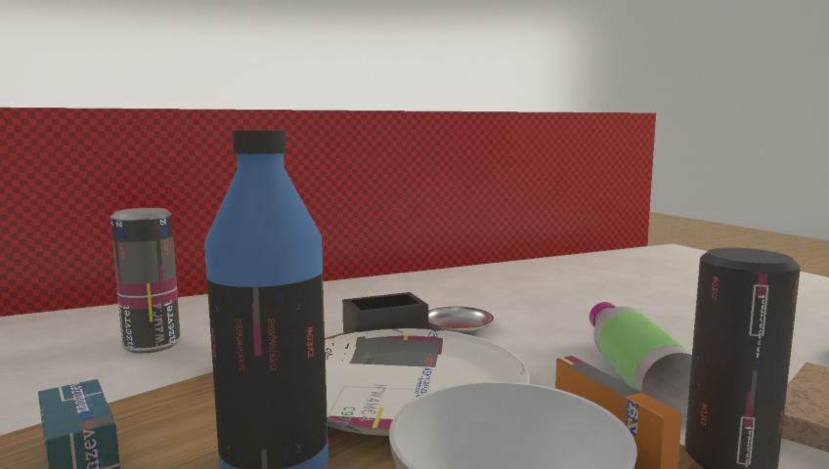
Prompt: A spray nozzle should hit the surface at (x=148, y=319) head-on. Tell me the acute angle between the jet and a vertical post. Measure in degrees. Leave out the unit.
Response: 90

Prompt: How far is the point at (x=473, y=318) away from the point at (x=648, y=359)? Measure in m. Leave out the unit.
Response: 0.249

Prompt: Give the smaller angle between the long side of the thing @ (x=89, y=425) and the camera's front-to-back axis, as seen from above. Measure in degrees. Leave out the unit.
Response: 34

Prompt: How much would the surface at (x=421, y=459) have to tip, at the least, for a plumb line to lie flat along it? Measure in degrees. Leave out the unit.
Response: 41

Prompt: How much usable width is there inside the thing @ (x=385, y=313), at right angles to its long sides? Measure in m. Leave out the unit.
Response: 0.038

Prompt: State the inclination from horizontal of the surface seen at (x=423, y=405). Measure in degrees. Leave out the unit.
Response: 82

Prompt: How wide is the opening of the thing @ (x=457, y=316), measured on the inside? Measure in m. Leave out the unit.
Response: 0.072

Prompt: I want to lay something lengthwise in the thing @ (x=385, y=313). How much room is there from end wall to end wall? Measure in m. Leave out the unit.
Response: 0.062

